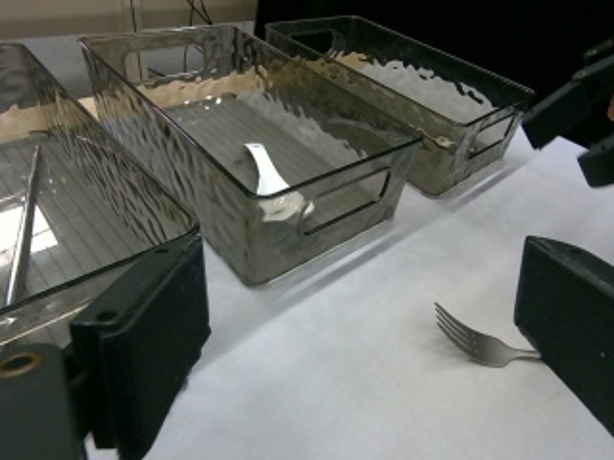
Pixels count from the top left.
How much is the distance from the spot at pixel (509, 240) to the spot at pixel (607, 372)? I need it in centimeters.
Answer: 30 cm.
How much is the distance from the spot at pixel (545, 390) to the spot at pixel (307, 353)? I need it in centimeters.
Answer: 14 cm.
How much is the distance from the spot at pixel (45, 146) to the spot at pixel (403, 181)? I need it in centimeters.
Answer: 30 cm.
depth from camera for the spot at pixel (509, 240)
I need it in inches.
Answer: 14 in.
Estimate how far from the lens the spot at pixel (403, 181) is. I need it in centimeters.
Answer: 32 cm.
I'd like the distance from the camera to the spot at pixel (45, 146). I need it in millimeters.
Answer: 358 mm.
